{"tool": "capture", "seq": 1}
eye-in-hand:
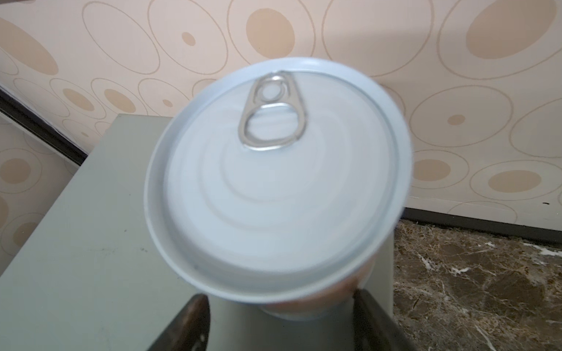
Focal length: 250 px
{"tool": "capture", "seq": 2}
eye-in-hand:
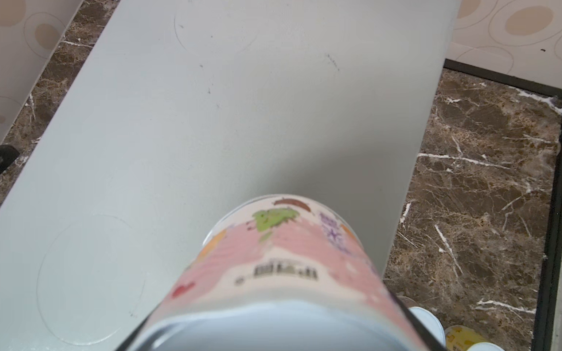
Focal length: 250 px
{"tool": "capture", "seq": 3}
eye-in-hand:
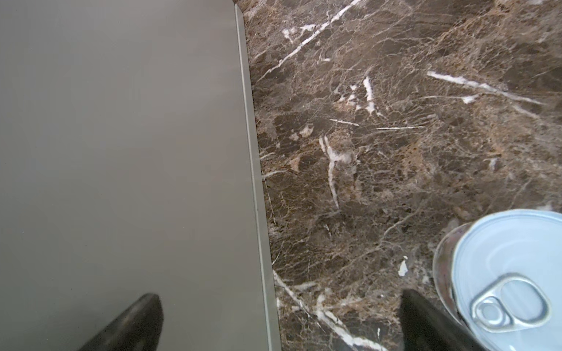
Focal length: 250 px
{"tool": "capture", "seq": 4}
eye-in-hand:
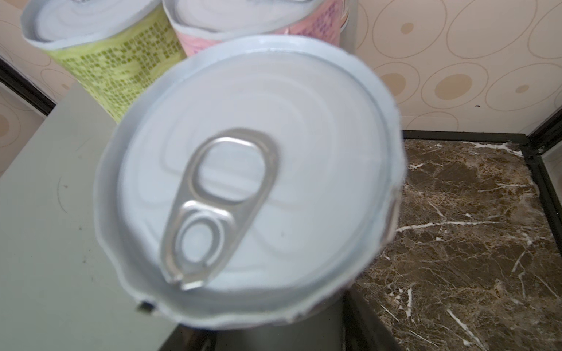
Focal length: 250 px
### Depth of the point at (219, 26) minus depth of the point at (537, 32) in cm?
Approx. -26.8 cm

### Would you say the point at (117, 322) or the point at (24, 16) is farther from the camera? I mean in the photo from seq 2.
The point at (24, 16)

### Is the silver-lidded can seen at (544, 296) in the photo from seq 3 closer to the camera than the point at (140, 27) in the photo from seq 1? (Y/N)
Y

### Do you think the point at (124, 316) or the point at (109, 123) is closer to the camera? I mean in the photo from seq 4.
The point at (124, 316)

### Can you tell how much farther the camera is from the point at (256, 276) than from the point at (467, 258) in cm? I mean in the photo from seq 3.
Approx. 7.8 cm

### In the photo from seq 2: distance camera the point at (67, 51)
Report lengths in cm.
Approx. 58.8 cm

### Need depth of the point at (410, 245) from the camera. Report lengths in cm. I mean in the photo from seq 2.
Approx. 44.9 cm

